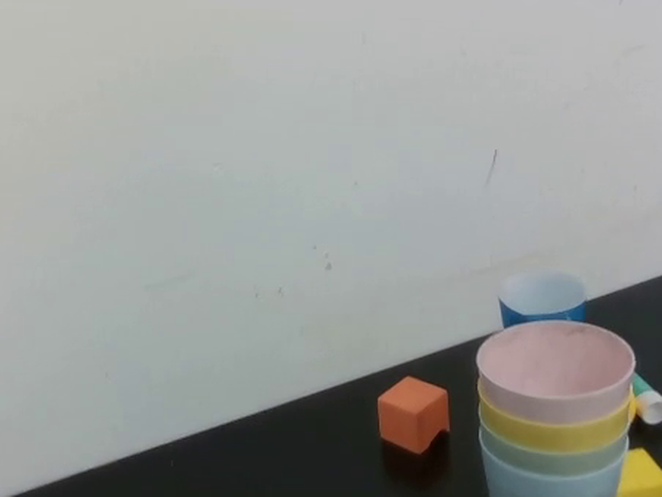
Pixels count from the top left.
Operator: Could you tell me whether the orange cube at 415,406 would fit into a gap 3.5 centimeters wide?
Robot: No
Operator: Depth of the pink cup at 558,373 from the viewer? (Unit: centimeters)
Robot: 49.1
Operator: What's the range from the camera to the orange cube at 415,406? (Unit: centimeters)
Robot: 65.0
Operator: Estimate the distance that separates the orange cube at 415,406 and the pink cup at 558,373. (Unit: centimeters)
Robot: 16.8
